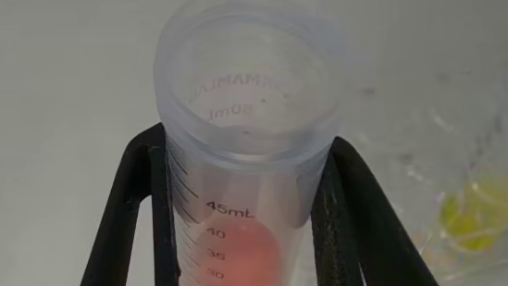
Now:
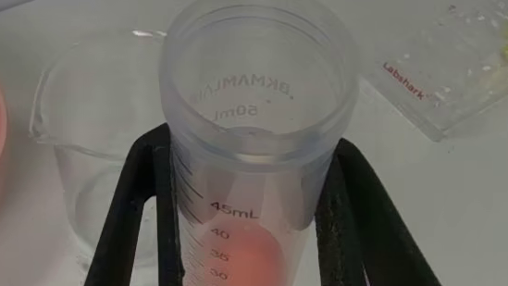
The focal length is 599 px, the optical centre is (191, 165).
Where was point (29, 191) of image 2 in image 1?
out of view
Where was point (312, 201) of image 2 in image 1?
on the gripper
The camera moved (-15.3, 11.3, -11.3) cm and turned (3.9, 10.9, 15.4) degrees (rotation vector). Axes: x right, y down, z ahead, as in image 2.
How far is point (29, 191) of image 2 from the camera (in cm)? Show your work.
In image 1: out of view, so can't triangulate
Depth ≈ 36.1 cm
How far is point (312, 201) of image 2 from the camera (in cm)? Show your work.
In image 1: it moves with the camera, so can't triangulate
Depth ≈ 11.6 cm
